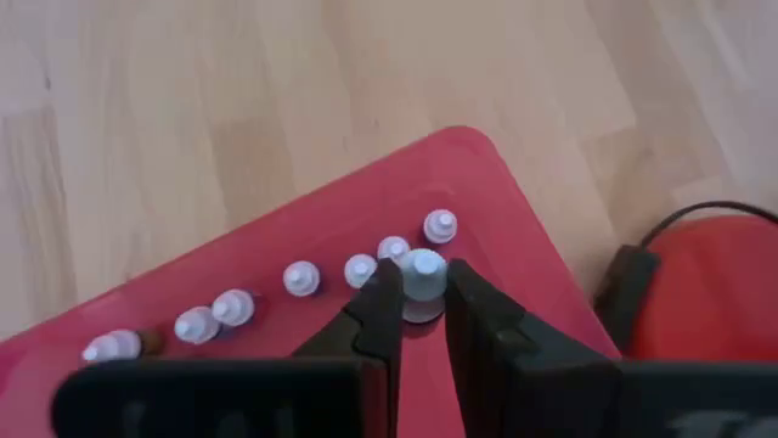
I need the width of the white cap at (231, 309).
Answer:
2.0 centimetres
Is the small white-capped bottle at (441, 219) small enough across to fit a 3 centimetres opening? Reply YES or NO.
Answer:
YES
